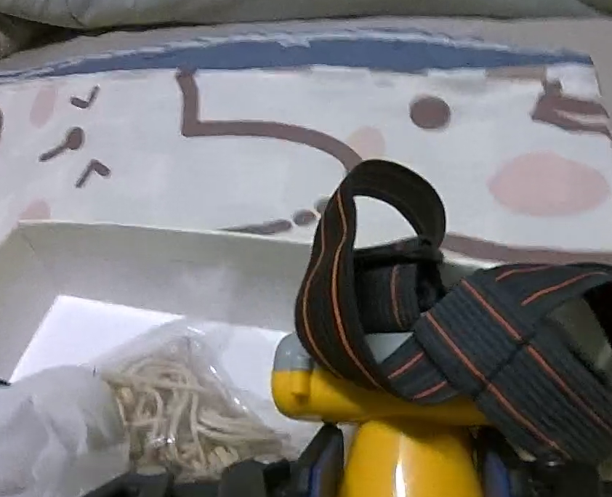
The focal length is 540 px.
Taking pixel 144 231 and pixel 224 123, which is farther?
pixel 224 123

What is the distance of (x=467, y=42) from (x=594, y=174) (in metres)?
0.198

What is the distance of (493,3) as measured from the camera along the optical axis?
1.468ft

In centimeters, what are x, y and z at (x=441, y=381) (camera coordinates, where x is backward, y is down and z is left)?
(-10.5, 2.7, -2.7)

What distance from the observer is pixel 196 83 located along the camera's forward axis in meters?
0.367

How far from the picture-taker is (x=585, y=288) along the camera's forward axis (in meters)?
0.102

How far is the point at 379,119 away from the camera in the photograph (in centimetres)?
32.4

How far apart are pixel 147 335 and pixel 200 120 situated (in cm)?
16.0

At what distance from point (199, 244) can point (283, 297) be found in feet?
0.132

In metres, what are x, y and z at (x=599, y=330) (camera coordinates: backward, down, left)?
(-0.121, 0.020, -0.073)

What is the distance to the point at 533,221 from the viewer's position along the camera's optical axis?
0.244m

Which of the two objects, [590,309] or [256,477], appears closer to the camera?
[256,477]

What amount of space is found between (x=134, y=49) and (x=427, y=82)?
30.8 centimetres

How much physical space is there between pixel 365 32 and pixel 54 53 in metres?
0.400

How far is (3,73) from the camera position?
56.4 centimetres

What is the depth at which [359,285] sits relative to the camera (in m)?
0.127

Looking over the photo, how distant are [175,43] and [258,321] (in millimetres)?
352

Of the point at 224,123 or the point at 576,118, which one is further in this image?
the point at 224,123

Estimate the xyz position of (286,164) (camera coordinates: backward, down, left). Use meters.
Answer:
(-0.315, -0.049, 0.012)

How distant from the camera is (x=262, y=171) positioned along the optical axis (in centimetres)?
31.6

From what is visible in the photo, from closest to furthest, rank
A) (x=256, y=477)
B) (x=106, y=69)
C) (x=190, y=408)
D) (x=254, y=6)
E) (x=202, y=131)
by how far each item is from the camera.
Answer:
1. (x=256, y=477)
2. (x=190, y=408)
3. (x=202, y=131)
4. (x=106, y=69)
5. (x=254, y=6)

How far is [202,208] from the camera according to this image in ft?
1.001

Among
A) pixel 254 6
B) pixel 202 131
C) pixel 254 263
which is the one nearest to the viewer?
pixel 254 263
